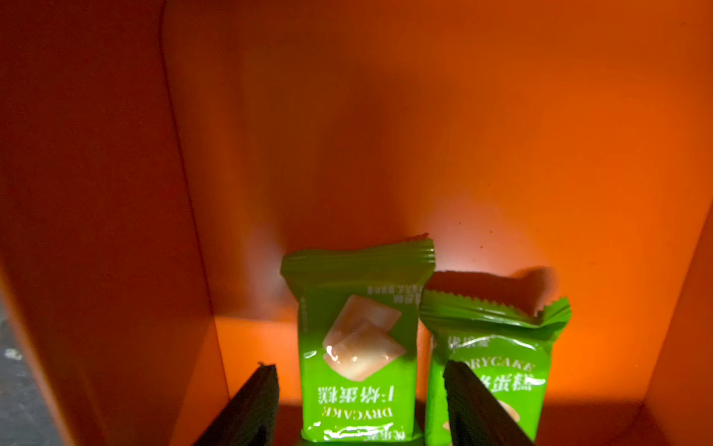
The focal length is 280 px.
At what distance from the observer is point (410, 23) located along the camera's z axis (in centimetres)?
8.4

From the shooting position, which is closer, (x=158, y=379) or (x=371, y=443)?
(x=158, y=379)

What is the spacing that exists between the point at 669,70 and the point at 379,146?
94 mm

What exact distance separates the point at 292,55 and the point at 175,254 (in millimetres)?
70

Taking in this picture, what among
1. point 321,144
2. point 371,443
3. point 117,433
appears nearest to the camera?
point 117,433

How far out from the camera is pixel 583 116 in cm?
9.1

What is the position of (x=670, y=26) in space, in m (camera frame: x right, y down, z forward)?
(0.095, -0.056, 0.083)

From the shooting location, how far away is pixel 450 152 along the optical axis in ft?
0.314

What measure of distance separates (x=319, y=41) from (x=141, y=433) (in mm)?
113

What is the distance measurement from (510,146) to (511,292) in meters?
0.053

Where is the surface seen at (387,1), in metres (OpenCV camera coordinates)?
(0.009, -0.061, 0.083)

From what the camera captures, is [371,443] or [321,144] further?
[371,443]

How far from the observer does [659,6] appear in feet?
0.267

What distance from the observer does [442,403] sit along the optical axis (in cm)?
11.1

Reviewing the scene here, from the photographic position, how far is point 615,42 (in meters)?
0.085

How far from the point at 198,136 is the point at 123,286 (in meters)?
0.049

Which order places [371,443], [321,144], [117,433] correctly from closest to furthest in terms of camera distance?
[117,433]
[321,144]
[371,443]

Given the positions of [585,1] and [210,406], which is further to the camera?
[210,406]

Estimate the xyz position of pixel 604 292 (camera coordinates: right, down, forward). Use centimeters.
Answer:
(9.8, 2.5, 11.0)

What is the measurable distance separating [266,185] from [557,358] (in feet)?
0.447

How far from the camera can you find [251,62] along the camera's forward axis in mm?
88

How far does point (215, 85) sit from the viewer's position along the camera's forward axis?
0.298 feet

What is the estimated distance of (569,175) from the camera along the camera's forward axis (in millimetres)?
97
